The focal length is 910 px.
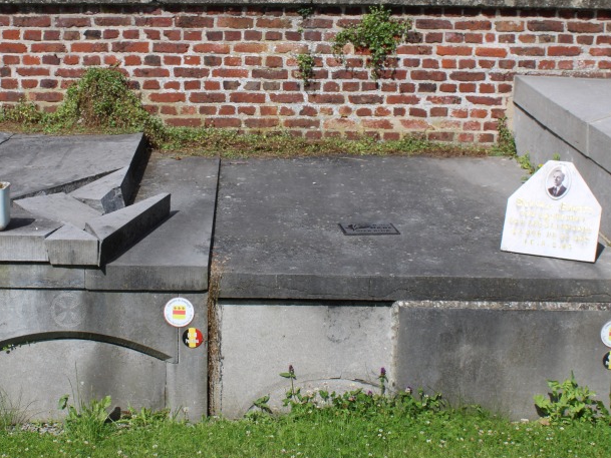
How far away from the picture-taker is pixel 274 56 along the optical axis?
6.73 meters

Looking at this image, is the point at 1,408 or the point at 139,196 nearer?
the point at 1,408

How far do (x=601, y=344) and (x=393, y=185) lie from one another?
6.38 ft

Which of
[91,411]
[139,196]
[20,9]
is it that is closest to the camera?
[91,411]

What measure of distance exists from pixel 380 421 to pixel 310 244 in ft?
3.27

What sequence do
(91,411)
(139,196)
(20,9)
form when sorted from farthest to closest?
1. (20,9)
2. (139,196)
3. (91,411)

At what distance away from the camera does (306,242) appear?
4673 mm

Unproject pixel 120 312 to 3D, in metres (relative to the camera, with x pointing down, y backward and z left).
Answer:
(0.38, -4.15, 0.85)

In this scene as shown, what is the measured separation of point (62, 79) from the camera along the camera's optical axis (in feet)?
21.9

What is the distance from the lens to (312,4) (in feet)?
21.8

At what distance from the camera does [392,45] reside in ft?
22.1

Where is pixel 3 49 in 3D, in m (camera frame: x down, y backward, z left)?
(-1.33, -6.60, 2.24)

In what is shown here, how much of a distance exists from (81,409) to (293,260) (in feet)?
3.97

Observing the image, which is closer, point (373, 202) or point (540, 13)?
point (373, 202)

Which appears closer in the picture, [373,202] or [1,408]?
[1,408]

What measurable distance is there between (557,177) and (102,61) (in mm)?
3633

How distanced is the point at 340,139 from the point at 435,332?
2923mm

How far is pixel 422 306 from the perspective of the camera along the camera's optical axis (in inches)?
165

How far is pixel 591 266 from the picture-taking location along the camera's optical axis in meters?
4.42

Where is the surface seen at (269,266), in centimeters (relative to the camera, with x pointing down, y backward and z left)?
(17, -426, 17)

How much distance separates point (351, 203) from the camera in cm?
544

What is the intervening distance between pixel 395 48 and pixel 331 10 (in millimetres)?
552

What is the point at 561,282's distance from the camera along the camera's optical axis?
13.9 feet
